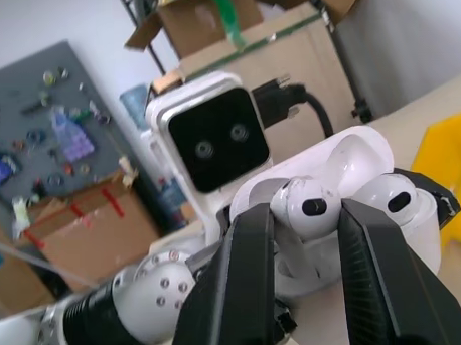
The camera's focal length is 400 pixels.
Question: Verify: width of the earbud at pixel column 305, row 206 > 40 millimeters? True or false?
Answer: False

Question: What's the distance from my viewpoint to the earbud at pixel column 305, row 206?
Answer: 9.4 centimeters

